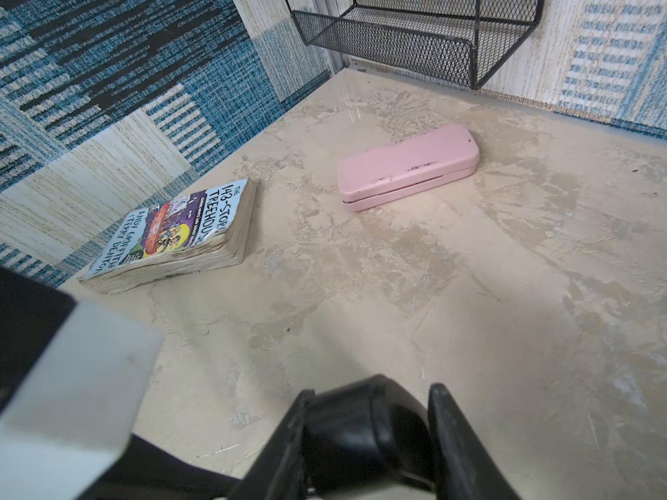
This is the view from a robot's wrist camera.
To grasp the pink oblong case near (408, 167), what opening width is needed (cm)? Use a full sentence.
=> The real width of the pink oblong case near (408, 167) is roughly 6.7 centimetres.
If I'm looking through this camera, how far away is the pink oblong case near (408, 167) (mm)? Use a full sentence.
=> From where the picture was taken, the pink oblong case near (408, 167) is about 317 millimetres away.
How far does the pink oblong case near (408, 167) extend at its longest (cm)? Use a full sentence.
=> Based on the photo, the length of the pink oblong case near (408, 167) is estimated at 16.2 centimetres.
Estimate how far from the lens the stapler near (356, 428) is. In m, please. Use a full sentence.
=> Relative to the camera, the stapler near (356, 428) sits at a depth of 0.074 metres.
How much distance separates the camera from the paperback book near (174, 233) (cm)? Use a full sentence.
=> Looking through the camera, the paperback book near (174, 233) is about 35.6 centimetres away.
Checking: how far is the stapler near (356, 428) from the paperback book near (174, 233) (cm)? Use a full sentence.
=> The distance from the stapler near (356, 428) to the paperback book near (174, 233) is 37.8 centimetres.
